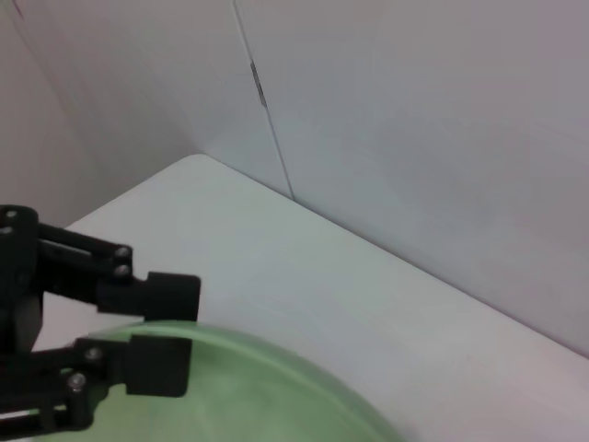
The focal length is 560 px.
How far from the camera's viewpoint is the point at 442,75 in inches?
14.05

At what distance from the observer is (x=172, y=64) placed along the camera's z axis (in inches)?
26.94

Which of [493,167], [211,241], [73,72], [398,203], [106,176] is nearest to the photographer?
[493,167]

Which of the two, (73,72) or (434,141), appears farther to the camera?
(73,72)

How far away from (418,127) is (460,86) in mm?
57

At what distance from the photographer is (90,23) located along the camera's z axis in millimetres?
822

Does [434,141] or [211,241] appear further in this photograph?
[211,241]

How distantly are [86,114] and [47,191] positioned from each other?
0.24m

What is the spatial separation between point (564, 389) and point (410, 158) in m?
0.20

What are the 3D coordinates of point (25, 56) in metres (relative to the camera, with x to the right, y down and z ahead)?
(-0.568, -0.342, 1.160)

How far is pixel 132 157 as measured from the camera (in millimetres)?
1087

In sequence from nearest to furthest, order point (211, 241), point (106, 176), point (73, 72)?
point (211, 241)
point (73, 72)
point (106, 176)

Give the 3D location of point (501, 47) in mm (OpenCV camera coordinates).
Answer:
(111, -97, 312)

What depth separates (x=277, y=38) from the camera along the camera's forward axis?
47.7 cm

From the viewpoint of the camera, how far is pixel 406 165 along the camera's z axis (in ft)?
1.44

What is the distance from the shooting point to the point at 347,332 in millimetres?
471

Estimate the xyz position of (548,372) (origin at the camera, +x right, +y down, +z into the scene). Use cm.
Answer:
(17.8, 10.7, 40.3)

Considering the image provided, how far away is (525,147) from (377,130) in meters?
0.13

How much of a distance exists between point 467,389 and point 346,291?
0.463 ft

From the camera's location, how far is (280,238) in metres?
0.59

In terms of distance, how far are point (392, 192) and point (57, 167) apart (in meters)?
1.04

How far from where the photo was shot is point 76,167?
132.0 centimetres
